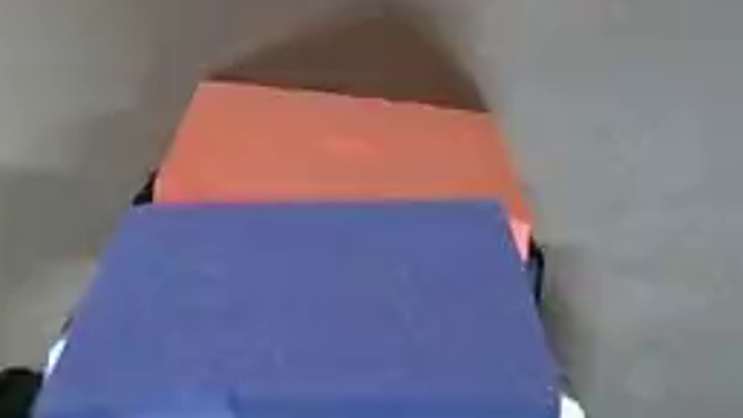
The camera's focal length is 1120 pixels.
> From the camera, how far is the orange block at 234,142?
Looking through the camera, the orange block at 234,142 is about 20.8 cm away.
